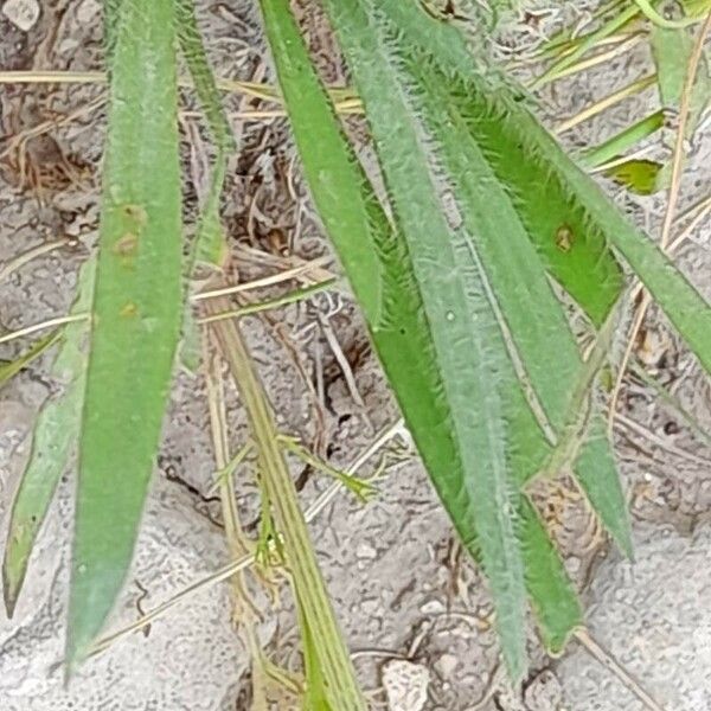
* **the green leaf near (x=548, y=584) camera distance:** 0.242 m
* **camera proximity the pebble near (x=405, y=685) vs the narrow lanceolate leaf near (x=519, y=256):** The narrow lanceolate leaf
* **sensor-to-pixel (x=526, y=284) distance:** 0.239 m
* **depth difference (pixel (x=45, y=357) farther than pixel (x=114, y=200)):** 0.061 m
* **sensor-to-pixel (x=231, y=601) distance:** 0.281 m
